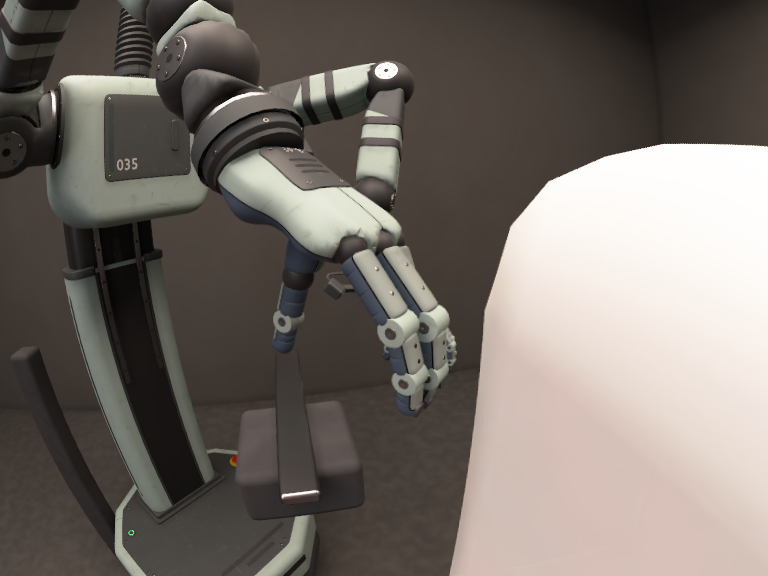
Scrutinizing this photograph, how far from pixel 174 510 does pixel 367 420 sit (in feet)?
3.033

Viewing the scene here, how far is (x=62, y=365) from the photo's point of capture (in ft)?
4.271

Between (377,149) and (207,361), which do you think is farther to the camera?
(207,361)

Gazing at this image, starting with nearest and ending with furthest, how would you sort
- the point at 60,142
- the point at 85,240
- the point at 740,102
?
1. the point at 60,142
2. the point at 85,240
3. the point at 740,102

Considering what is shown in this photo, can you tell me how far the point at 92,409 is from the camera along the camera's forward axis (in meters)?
1.395

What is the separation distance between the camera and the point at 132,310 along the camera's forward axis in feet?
1.971

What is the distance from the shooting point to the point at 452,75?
1.468 m

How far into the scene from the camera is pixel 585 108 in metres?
1.689

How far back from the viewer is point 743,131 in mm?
1267

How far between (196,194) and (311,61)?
1111 millimetres

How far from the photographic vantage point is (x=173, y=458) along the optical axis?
0.692 m

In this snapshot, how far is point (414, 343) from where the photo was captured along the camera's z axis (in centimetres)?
14.9

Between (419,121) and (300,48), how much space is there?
60.4cm

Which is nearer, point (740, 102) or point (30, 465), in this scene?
point (30, 465)

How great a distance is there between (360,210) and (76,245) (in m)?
0.629

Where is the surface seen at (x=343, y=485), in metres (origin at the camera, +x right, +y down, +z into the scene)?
(-0.028, 0.136, 0.229)

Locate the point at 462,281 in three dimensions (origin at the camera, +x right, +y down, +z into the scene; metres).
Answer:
(0.377, -0.031, 1.745)

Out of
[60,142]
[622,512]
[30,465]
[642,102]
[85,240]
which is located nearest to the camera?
[622,512]

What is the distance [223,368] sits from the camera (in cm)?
154.0

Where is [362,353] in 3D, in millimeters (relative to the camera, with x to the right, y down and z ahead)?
(-100, 306, 1702)

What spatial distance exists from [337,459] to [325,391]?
1.540m

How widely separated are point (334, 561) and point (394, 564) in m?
0.165

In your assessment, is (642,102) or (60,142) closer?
(60,142)
